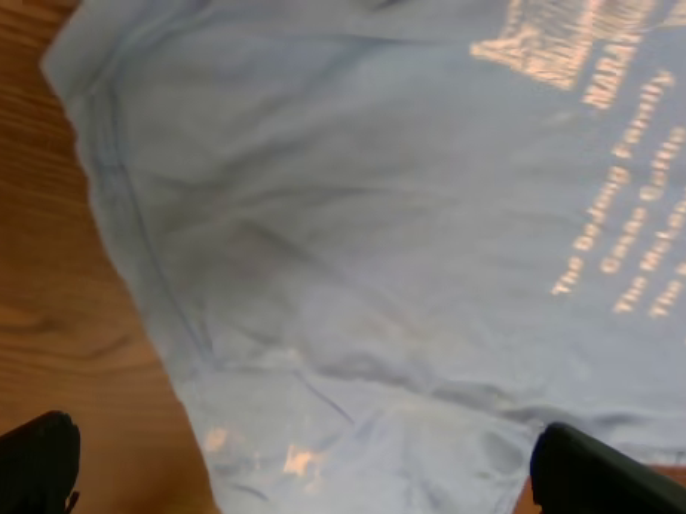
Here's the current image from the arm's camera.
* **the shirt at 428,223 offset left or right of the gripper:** 6 centimetres to the right
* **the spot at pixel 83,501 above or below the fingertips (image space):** below
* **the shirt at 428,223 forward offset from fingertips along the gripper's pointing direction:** 15 centimetres
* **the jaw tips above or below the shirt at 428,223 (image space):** below
